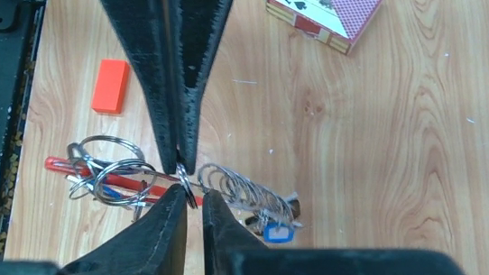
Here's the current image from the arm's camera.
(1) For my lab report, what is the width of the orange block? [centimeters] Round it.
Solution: 3
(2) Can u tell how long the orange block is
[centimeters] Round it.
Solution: 5
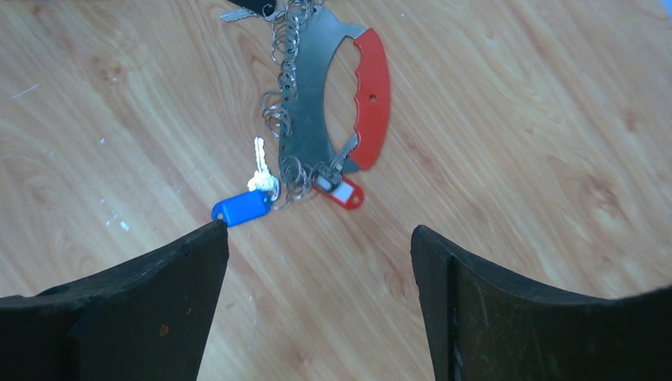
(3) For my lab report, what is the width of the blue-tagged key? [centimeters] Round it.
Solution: 2
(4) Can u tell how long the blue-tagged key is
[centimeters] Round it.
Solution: 5
